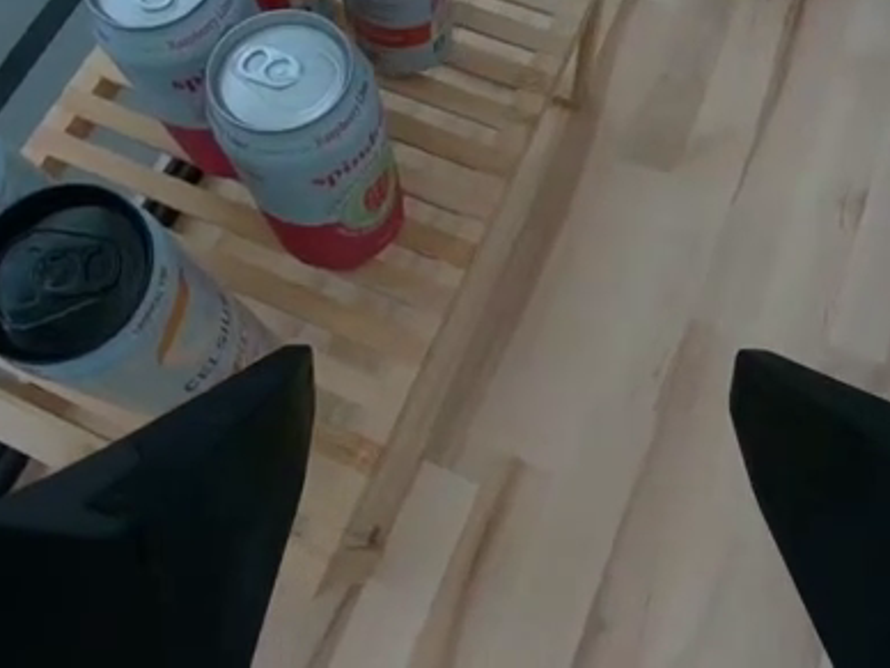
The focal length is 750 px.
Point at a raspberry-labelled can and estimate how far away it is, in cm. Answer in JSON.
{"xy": [290, 74], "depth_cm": 26.8}
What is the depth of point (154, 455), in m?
0.070
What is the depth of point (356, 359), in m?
0.350
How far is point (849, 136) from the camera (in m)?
0.575
